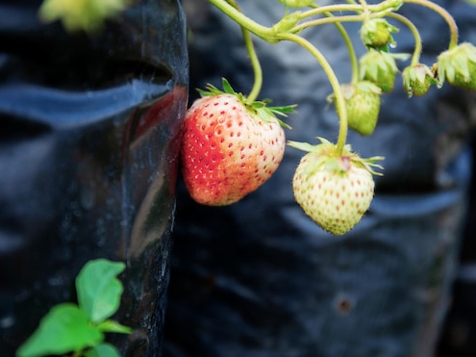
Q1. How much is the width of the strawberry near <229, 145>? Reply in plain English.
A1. 33 millimetres

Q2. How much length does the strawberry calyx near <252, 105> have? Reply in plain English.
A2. It's 33 millimetres long.

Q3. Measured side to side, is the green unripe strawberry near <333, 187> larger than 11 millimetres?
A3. Yes

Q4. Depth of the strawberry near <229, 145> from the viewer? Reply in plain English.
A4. 331 millimetres, roughly.

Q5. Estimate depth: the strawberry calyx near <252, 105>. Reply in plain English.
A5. Depth: 340 millimetres.

